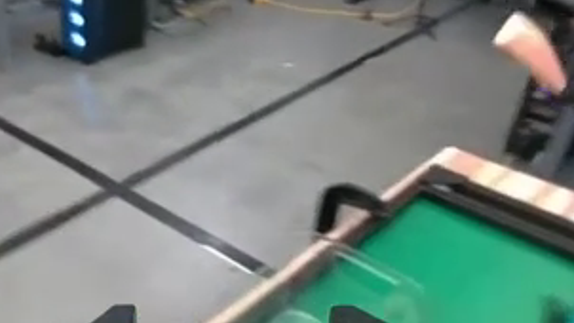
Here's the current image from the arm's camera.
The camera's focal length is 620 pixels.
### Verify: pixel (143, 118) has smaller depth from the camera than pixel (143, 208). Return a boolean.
False

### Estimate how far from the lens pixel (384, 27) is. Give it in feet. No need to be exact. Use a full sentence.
Along the camera's viewing axis, pixel (384, 27) is 14 ft out.

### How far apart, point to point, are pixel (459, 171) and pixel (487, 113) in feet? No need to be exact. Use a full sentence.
Pixel (459, 171) and pixel (487, 113) sit about 7 ft from each other.

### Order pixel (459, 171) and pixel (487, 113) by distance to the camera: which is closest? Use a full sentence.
Weighing pixel (459, 171) against pixel (487, 113) for camera distance, the nearer is pixel (459, 171).

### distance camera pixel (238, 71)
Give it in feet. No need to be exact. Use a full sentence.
Measured from the camera, pixel (238, 71) is 11 ft away.

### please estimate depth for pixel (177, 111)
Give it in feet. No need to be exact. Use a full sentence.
Pixel (177, 111) has a depth from the camera of 10 ft.

